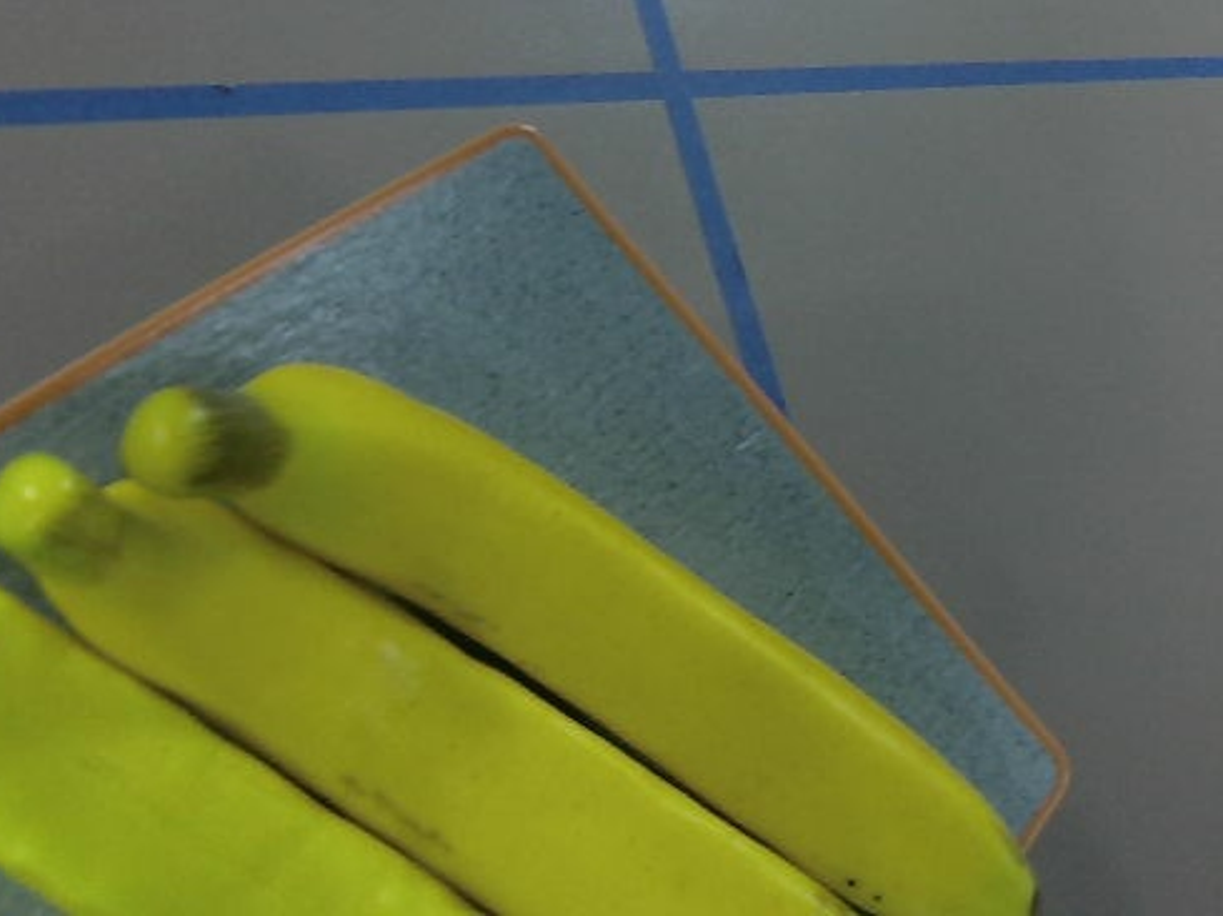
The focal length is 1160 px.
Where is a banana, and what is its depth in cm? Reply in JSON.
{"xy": [356, 471], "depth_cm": 21.5}
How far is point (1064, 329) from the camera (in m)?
0.42
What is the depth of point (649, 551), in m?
0.23
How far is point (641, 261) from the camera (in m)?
0.28
